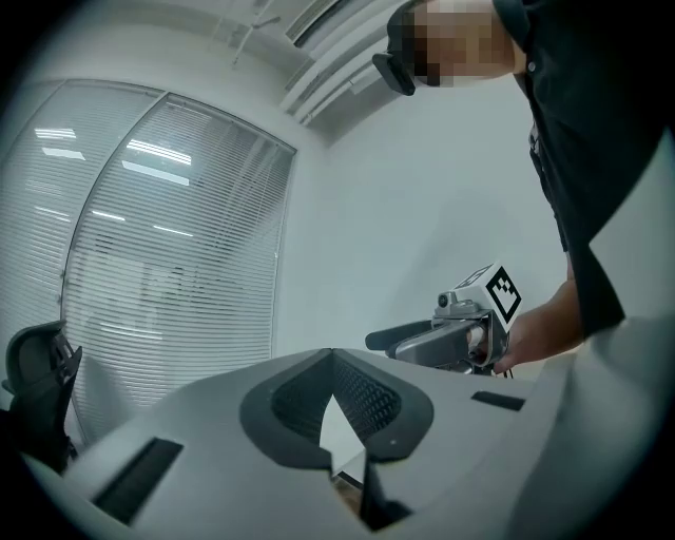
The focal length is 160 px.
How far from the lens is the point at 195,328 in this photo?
564 millimetres

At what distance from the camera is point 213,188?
2.249 ft

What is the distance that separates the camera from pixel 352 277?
868mm

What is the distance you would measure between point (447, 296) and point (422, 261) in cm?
49.3

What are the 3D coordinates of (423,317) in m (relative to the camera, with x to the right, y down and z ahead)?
(0.352, 0.195, 0.589)

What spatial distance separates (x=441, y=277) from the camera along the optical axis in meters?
0.572

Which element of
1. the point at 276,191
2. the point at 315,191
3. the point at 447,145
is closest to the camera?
the point at 447,145

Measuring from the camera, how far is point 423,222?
0.662 metres

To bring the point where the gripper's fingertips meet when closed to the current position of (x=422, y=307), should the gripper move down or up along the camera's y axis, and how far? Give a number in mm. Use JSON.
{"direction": "down", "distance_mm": 100}

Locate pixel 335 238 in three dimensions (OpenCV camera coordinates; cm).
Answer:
(-0.8, -20.6, 102.4)

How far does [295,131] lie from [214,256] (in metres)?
1.280

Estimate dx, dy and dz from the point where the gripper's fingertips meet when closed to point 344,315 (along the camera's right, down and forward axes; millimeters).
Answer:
(31, 197, 743)

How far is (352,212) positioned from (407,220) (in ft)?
1.241

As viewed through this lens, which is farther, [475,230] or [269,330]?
[269,330]

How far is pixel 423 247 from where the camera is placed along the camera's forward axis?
0.646 meters

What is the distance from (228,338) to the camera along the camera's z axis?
664mm

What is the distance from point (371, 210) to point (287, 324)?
2.711 feet

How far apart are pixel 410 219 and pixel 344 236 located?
41.4 centimetres

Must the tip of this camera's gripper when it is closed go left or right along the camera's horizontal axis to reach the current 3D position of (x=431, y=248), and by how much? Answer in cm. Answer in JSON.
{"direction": "right", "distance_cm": 39.7}

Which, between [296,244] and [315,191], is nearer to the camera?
[296,244]

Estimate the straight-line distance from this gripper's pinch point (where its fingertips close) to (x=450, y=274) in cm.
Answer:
62.2

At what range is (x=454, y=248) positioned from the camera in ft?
1.821

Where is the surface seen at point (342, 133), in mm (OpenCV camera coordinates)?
(50, -1360, 1289)

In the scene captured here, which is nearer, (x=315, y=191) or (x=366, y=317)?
(x=366, y=317)

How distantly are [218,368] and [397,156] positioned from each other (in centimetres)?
152.0

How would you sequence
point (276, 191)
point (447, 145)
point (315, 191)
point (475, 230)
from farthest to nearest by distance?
point (315, 191)
point (276, 191)
point (447, 145)
point (475, 230)

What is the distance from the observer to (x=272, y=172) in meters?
0.964
